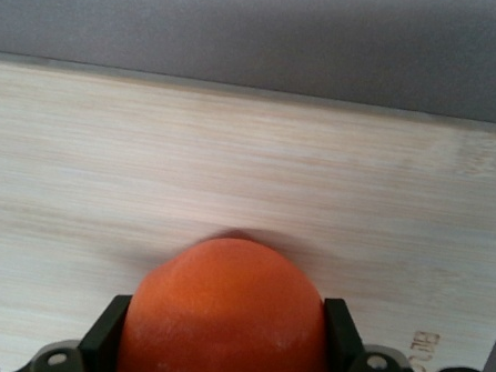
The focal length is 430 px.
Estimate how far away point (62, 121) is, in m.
0.153
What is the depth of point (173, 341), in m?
0.123
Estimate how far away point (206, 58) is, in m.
0.152
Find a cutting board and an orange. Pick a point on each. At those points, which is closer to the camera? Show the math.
Cutting board: at (54, 179), depth ≈ 16.2 cm
Orange: at (222, 343), depth ≈ 12.1 cm
Compare the depths: 12.1 < 16.2
Answer: orange
